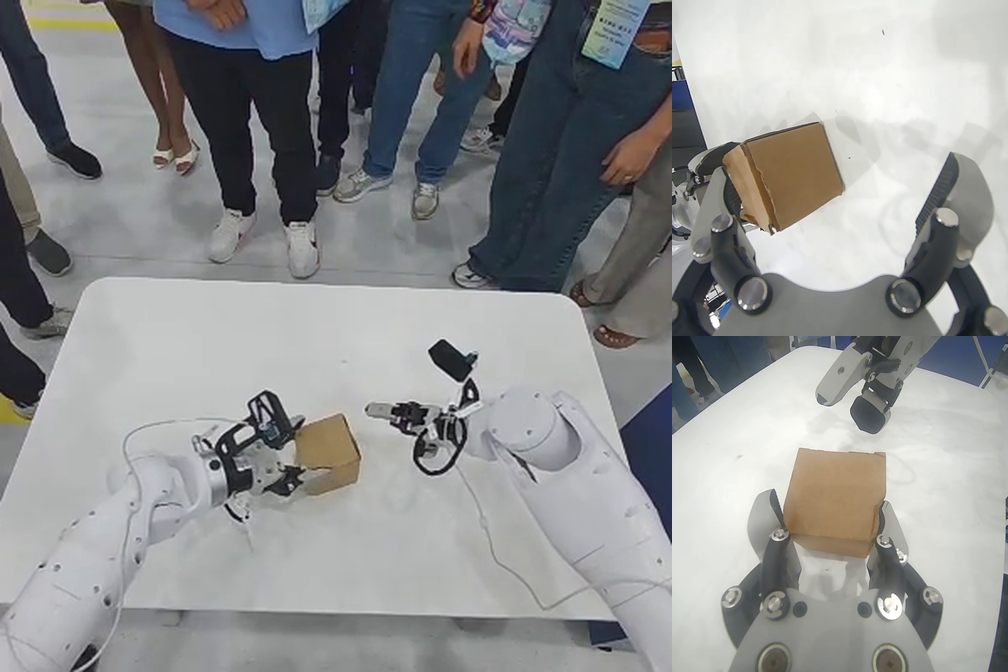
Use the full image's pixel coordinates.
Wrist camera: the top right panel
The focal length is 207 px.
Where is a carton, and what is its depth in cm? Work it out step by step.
Pixel: (793, 174)
Edge pixels: (769, 132), (800, 219)
Apparent size = √((800 - 769)² + (219 - 132)²) = 92 px
True size ≈ 8.4 cm
Distance from the camera = focal length × true size / apparent size = 207 × 8.4 / 92 = 18.9 cm
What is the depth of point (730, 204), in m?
0.10
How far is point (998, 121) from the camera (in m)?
0.11
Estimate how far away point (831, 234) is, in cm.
27.2
